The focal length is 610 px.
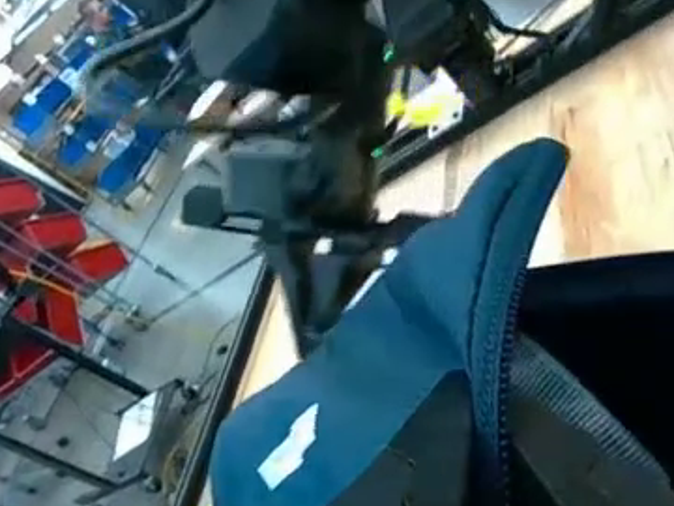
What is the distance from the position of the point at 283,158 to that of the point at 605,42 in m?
0.418

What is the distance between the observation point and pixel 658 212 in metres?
0.418

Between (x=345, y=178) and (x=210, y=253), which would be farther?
(x=210, y=253)

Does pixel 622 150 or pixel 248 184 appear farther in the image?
pixel 622 150

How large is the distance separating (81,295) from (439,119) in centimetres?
426.7

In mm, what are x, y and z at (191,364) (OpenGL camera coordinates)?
(-827, -651, -3627)

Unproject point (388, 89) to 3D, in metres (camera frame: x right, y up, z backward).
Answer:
(0.033, 0.102, -0.387)

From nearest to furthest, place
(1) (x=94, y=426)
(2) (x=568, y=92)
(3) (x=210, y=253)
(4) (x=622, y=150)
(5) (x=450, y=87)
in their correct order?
(4) (x=622, y=150) < (2) (x=568, y=92) < (5) (x=450, y=87) < (1) (x=94, y=426) < (3) (x=210, y=253)

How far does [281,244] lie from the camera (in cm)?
38.1

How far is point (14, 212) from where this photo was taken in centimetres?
450.1

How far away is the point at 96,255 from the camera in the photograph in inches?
186.27

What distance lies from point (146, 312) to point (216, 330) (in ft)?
4.232

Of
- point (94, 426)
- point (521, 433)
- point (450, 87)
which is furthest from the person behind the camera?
point (94, 426)

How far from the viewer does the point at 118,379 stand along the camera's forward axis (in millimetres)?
3482

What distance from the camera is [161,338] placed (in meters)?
4.238

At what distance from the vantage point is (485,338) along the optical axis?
0.303 feet

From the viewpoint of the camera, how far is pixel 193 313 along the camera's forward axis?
4.092 m

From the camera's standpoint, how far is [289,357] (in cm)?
68.9

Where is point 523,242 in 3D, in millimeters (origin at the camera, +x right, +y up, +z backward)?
(32, 2, -102)

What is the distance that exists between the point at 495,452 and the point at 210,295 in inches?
160.59

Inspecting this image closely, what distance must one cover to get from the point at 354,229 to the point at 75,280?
4587 millimetres

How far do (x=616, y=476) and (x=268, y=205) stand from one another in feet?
1.046

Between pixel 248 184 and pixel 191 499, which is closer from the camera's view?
pixel 248 184
